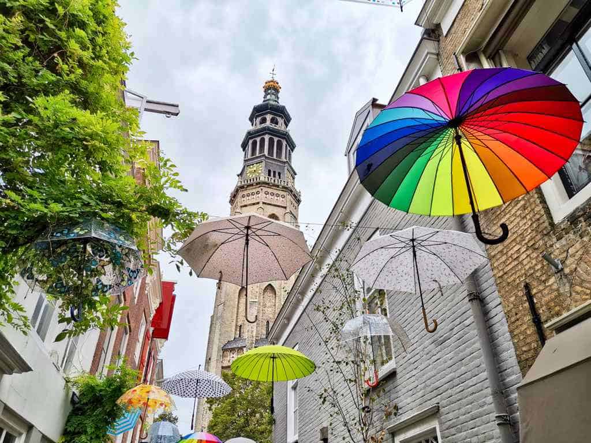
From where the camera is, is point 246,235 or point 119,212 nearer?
point 119,212

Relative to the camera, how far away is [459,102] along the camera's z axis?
287cm

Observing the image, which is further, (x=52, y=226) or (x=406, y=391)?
(x=406, y=391)

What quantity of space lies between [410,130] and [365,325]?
11.5 feet

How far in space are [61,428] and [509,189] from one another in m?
9.21

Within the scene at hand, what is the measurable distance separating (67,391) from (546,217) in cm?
926

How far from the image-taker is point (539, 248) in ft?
12.9

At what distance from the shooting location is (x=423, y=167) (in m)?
3.43

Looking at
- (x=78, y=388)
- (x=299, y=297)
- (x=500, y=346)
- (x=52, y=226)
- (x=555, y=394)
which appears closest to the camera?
(x=555, y=394)

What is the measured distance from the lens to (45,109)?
10.9 ft

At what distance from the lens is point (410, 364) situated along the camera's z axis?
19.9 ft

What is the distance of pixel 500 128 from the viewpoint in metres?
3.09

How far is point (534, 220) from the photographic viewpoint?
4062 millimetres

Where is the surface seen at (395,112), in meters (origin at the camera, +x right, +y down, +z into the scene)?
(0.77, -0.84, 3.05)

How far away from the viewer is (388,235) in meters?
4.81

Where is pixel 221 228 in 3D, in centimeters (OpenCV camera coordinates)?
(-83, 8, 446)

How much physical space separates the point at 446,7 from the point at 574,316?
17.0ft

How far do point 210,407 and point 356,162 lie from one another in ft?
67.3

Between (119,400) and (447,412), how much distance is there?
256 inches

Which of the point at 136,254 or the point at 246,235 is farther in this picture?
the point at 246,235

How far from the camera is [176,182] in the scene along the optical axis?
381 cm

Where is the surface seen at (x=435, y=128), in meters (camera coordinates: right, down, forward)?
(1.07, -0.71, 3.05)

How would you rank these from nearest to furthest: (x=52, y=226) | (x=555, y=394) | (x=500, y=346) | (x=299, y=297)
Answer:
(x=555, y=394)
(x=52, y=226)
(x=500, y=346)
(x=299, y=297)
